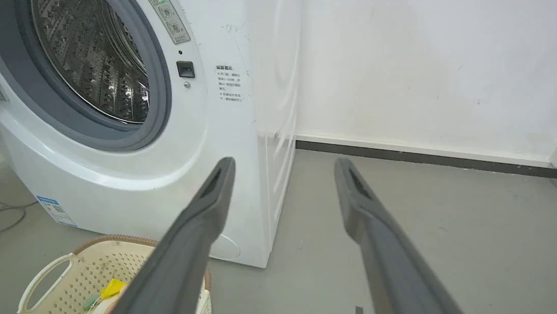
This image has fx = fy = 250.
does the surface at (x=25, y=170) exceed 100 cm in distance from the camera
[a] No [b] Yes
[a]
Would you say the surface at (x=376, y=72) is behind the surface at (x=322, y=250), depth-wise, from the camera's view?
[a] No [b] Yes
[b]
What's the camera depth reading for the surface at (x=0, y=162)?
[a] 95.9 cm [b] 48.6 cm
[a]
Say the depth of the surface at (x=499, y=260).
[a] 39.3 cm [b] 62.2 cm
[b]
Is it the case that the surface at (x=500, y=116) lies farther from the camera than the surface at (x=355, y=187)?
[a] No [b] Yes
[b]
